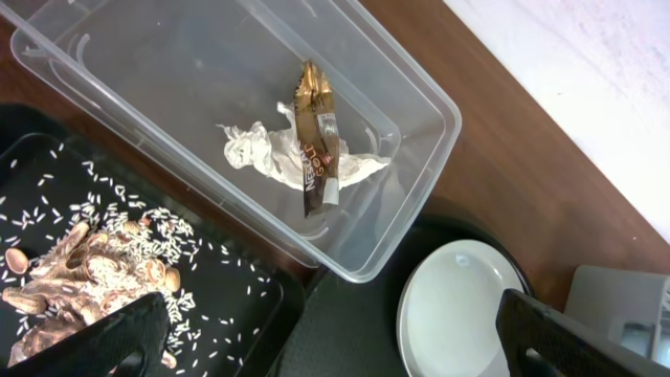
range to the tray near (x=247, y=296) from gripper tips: 23.9 cm
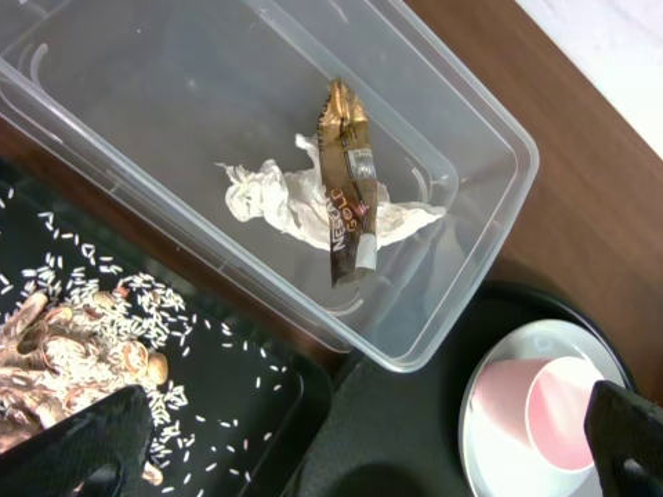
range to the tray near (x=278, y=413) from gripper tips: 24.4 cm
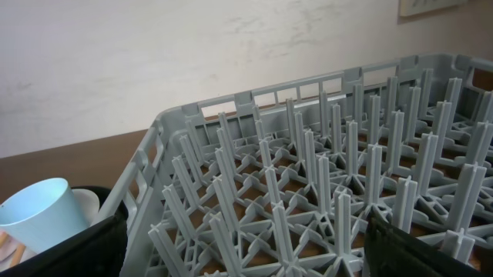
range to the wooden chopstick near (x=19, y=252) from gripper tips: 39.5 cm
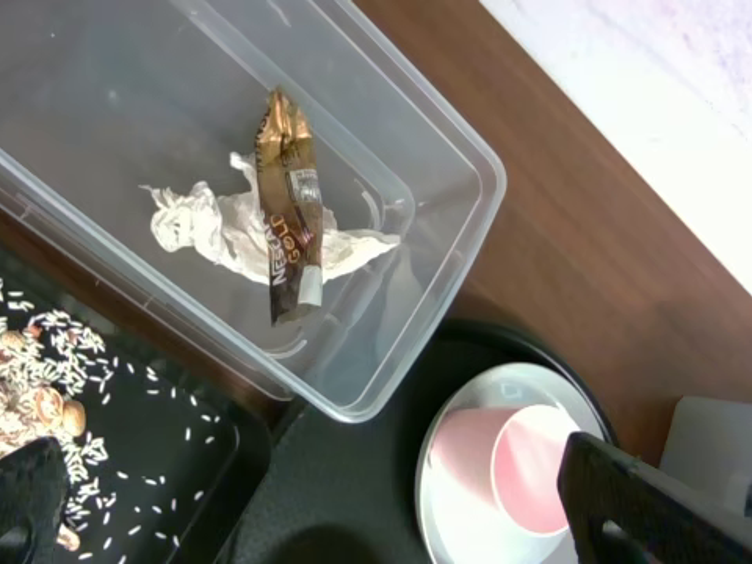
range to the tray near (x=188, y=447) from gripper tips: 24.0 cm
